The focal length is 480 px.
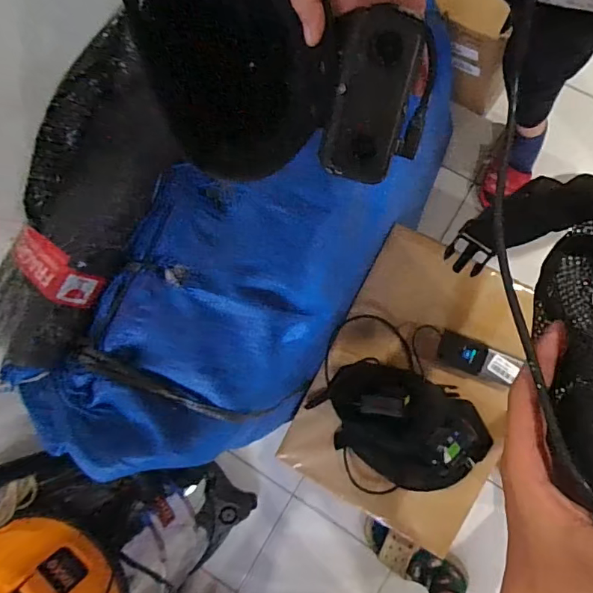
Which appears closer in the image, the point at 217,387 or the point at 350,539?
the point at 217,387

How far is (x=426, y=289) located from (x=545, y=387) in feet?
2.275

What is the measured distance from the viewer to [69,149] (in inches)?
26.07

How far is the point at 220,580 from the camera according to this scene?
4.166 ft

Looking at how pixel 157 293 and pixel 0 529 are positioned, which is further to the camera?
pixel 0 529

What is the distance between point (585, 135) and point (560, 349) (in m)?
1.039

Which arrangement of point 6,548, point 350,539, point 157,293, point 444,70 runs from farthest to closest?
point 350,539, point 6,548, point 444,70, point 157,293

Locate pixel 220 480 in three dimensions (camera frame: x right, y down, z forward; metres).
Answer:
(-0.171, 0.436, 1.200)

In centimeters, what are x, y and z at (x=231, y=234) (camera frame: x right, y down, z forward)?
(-7.9, -8.0, 63.2)

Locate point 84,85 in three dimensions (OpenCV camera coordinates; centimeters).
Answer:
(-26.6, -27.1, 64.9)

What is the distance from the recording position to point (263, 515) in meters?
1.240

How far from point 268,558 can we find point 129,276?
93.3 cm

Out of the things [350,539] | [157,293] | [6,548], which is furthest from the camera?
[350,539]

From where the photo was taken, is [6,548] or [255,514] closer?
[6,548]

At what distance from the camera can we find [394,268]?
0.922 meters

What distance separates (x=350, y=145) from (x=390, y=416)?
690 millimetres

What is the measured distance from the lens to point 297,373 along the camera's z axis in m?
0.846

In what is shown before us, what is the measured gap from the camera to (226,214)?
63.5cm

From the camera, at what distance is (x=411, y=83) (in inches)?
11.74

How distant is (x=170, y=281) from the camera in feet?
2.114

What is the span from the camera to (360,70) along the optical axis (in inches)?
11.54

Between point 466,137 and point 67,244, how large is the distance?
880 millimetres

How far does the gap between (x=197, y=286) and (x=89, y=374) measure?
17.5cm
